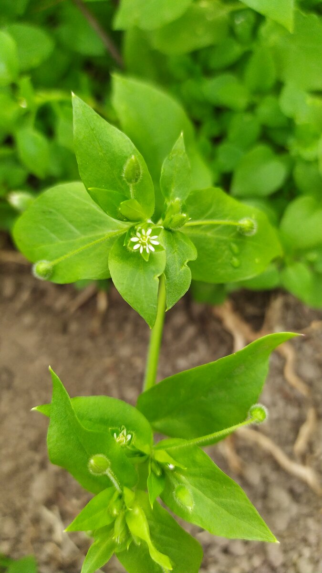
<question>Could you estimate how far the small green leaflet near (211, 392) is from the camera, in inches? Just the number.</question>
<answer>4.1</answer>
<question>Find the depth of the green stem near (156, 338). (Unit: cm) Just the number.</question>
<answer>11.7</answer>
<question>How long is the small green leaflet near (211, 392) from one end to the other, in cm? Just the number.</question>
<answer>2.4</answer>
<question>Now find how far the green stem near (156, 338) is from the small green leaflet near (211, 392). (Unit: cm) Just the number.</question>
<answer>1.7</answer>
